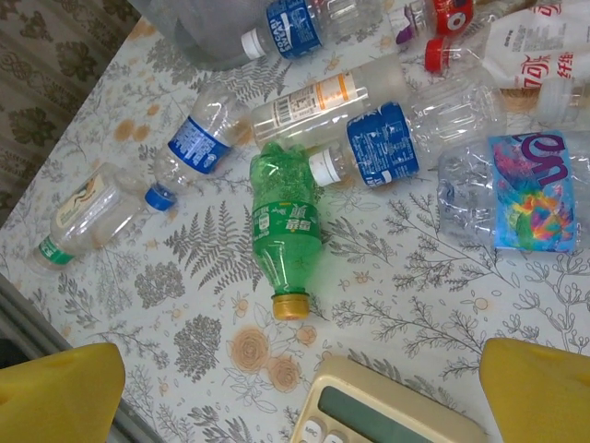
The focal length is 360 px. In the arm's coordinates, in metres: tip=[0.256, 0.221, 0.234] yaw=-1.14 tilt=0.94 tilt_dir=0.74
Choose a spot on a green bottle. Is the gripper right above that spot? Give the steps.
Green bottle: pixel (286, 221)
Where the gripper would land: (410, 376)
Gap right in the image: about -0.074 m
Gap up in the image: about 0.119 m
Image right, in the arm's axes = (cos(yaw), sin(yaw)) = (cos(-1.14), sin(-1.14)) = (0.418, -0.909)
Image up, in the arm's axes = (-sin(yaw), cos(yaw)) = (0.909, 0.418)
Move = gap right * image right + gap up * image up = -0.074 * (0.418, -0.909) + 0.119 * (0.909, 0.418) = (0.077, 0.117) m
New position = tip + move = (0.256, 0.221) + (0.077, 0.117) = (0.333, 0.338) m
Length of the move = sqrt(0.077^2 + 0.117^2) = 0.140 m
Lined up (within 0.02 m)? 0.140 >= 0.02, so no
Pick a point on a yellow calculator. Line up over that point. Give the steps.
Yellow calculator: pixel (355, 405)
Where the gripper would land: (410, 376)
Gap right in the image: about -0.038 m
Gap up in the image: about -0.019 m
Image right, in the arm's axes = (cos(yaw), sin(yaw)) = (cos(-1.14), sin(-1.14)) = (0.418, -0.909)
Image up, in the arm's axes = (-sin(yaw), cos(yaw)) = (0.909, 0.418)
Move = gap right * image right + gap up * image up = -0.038 * (0.418, -0.909) + (-0.019) * (0.909, 0.418) = (-0.033, 0.027) m
New position = tip + move = (0.256, 0.221) + (-0.033, 0.027) = (0.223, 0.248) m
Length of the move = sqrt((-0.033)^2 + 0.027^2) = 0.043 m
Lined up to begin with (within 0.02 m)? 0.043 >= 0.02, so no
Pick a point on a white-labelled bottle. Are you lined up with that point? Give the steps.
White-labelled bottle: pixel (308, 117)
Where the gripper would land: (410, 376)
Gap right in the image: about -0.053 m
Gap up in the image: about 0.222 m
Image right, in the arm's axes = (cos(yaw), sin(yaw)) = (cos(-1.14), sin(-1.14)) = (0.418, -0.909)
Image up, in the arm's axes = (-sin(yaw), cos(yaw)) = (0.909, 0.418)
Move = gap right * image right + gap up * image up = -0.053 * (0.418, -0.909) + 0.222 * (0.909, 0.418) = (0.180, 0.141) m
New position = tip + move = (0.256, 0.221) + (0.180, 0.141) = (0.436, 0.362) m
Length of the move = sqrt(0.180^2 + 0.141^2) = 0.229 m
Lined up (within 0.02 m)? 0.229 >= 0.02, so no
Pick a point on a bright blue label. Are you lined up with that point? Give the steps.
Bright blue label: pixel (380, 138)
Where the gripper would land: (410, 376)
Gap right in the image: about 0.010 m (measured in the arm's xy plane; from this camera angle, the point appears left of the landing spot)
Gap up in the image: about 0.175 m
Image right, in the arm's axes = (cos(yaw), sin(yaw)) = (cos(-1.14), sin(-1.14)) = (0.418, -0.909)
Image up, in the arm's axes = (-sin(yaw), cos(yaw)) = (0.909, 0.418)
Move = gap right * image right + gap up * image up = 0.010 * (0.418, -0.909) + 0.175 * (0.909, 0.418) = (0.163, 0.064) m
New position = tip + move = (0.256, 0.221) + (0.163, 0.064) = (0.419, 0.285) m
Length of the move = sqrt(0.163^2 + 0.064^2) = 0.175 m
Lined up (within 0.02 m)? 0.175 >= 0.02, so no
